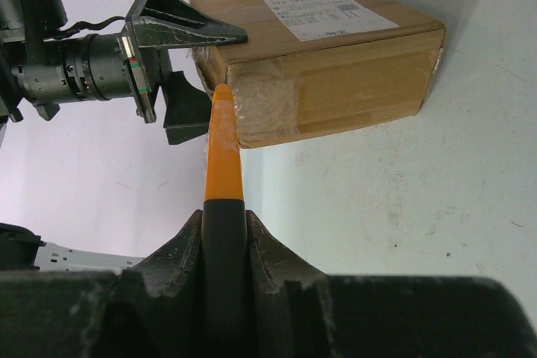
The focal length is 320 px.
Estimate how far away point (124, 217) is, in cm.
81.1
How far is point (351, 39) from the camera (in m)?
0.22
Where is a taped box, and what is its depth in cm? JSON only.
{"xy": [329, 74], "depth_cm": 22.5}
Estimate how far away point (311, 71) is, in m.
0.22
